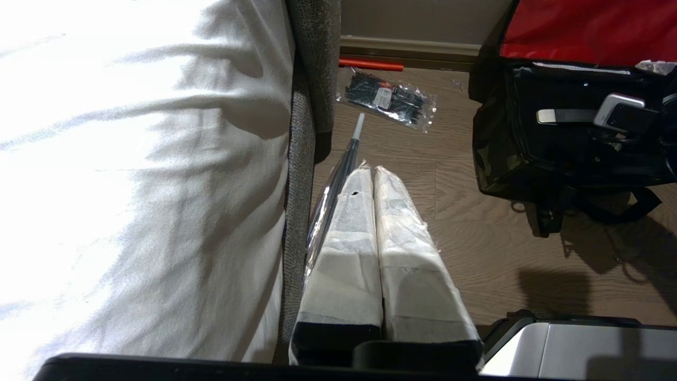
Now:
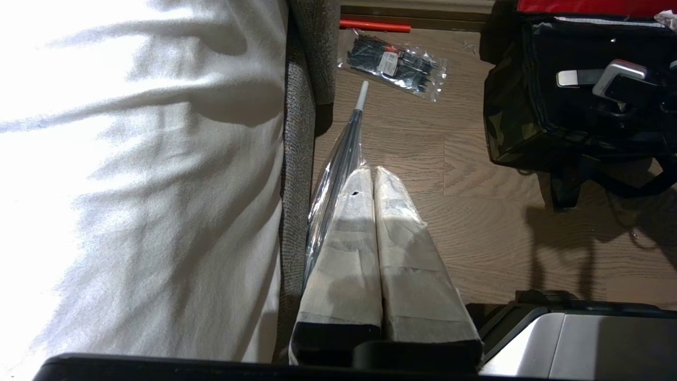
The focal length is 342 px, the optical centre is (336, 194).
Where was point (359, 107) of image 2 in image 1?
[356, 136]
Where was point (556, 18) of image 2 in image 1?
[534, 63]
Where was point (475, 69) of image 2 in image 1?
[463, 104]
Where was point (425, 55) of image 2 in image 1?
[417, 91]
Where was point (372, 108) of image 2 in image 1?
[368, 138]
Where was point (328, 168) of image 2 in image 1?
[326, 192]
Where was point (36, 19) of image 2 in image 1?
[120, 41]
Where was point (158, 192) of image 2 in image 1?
[195, 175]
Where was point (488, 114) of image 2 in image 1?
[476, 147]
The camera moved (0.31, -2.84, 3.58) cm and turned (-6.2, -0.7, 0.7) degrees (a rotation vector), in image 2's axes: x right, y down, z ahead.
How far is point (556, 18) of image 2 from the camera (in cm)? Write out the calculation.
In image 1: (534, 63)
Lens distortion: small
Without the rotation = (534, 63) rotated by (6.2, 0.7, -0.7) degrees = (548, 15)
Parallax in x = 548 - 556 = -8 px, too small to triangulate
Estimated depth ≈ 57.1 cm
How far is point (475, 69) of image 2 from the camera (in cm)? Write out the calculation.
In image 1: (463, 104)
Lens distortion: small
Without the rotation = (463, 104) rotated by (6.2, 0.7, -0.7) degrees = (471, 61)
Parallax in y = 61 - 69 = -8 px, too small to triangulate
Estimated depth ≈ 71.5 cm
